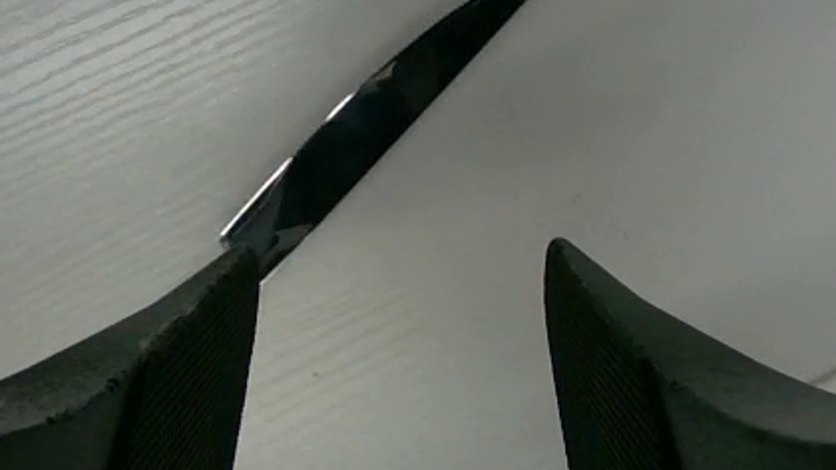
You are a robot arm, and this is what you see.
Side offset from my fingertips to the shiny metal blade @ (305, 188)?
Answer: left: 0.024m
I'd like the distance from the camera to the shiny metal blade @ (305, 188).
Answer: 0.207m
